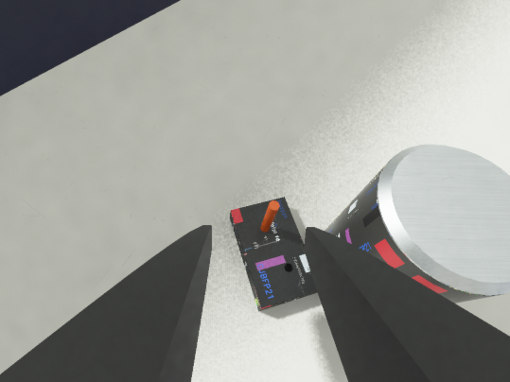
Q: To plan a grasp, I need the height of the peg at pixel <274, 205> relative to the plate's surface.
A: 4.0 centimeters
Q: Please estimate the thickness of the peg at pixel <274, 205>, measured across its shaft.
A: 0.7 centimeters
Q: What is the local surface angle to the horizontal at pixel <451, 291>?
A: 89 degrees
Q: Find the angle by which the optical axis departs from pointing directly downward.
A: 28 degrees
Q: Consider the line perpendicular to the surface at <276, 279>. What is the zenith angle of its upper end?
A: 0 degrees
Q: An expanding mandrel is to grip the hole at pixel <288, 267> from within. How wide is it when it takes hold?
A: 0.6 centimeters
